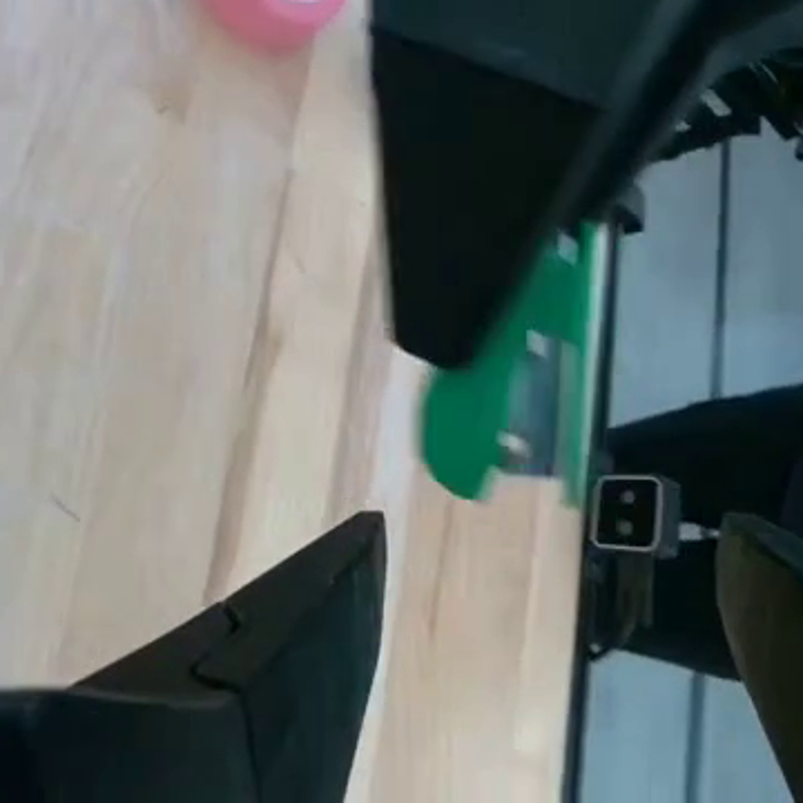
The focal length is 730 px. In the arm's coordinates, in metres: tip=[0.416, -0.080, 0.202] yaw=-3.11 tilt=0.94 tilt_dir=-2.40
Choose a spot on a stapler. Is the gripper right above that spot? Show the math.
Stapler: pixel (507, 402)
Where the gripper would land: (87, 548)
Gap right in the image ≈ -0.017 m (measured in the arm's xy plane; from this camera angle, the point appears right of the landing spot)
Gap up in the image ≈ 0.017 m
Image right, in the arm's axes = (cos(yaw), sin(yaw)) = (cos(-3.11), sin(-3.11)) = (-1.000, -0.032)
Image up, in the arm's axes = (-sin(yaw), cos(yaw)) = (0.032, -1.000)
Move = gap right · image right + gap up · image up = -0.017 · (-1.000, -0.032) + 0.017 · (0.032, -1.000) = (0.018, -0.016) m
Goal = tip + move = (0.416, -0.080) + (0.018, -0.016) = (0.434, -0.096) m
Distance to move = √(0.018² + (-0.016)²) = 0.024 m
Lined up (within 0.02 m)? 0.024 ≥ 0.02, so no
